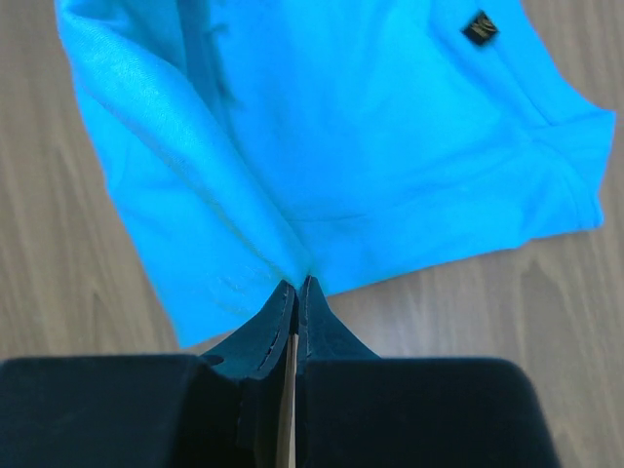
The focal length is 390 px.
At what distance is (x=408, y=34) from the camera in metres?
0.223

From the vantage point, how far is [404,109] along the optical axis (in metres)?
0.226

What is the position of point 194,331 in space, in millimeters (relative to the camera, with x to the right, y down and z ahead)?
(-78, 62, 251)

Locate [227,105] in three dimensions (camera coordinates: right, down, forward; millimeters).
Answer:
(-52, -79, 231)

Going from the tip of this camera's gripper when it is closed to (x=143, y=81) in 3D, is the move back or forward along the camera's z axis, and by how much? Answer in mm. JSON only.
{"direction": "back", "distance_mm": 18}

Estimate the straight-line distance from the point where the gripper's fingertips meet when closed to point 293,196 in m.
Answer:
0.094

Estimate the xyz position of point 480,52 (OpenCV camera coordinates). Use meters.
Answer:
(0.095, -0.105, 0.218)

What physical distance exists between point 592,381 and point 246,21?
0.985 ft

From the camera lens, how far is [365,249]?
0.232 m

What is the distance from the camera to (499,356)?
23.5cm

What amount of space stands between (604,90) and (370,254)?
6.45 inches

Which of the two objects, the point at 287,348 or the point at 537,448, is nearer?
the point at 537,448

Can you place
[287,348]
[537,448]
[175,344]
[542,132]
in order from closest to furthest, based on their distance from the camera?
[537,448]
[287,348]
[542,132]
[175,344]

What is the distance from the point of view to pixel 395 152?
227 mm

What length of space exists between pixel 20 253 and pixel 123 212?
8.4 cm

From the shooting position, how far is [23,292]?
10.41 inches

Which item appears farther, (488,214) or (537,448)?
(488,214)

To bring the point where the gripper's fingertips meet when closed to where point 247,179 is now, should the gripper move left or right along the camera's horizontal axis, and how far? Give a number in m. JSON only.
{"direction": "left", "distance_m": 0.020}

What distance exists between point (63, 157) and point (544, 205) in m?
0.303

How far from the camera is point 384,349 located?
0.241 meters

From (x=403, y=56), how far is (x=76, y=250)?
24.4 centimetres

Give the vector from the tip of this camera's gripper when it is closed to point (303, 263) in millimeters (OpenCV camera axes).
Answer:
(1, -8, 4)

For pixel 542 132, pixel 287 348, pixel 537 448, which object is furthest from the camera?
pixel 542 132

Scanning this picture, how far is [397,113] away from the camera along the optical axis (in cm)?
22.6

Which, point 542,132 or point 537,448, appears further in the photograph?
point 542,132

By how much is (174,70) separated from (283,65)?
104 mm

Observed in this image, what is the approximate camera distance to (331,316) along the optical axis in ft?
0.337
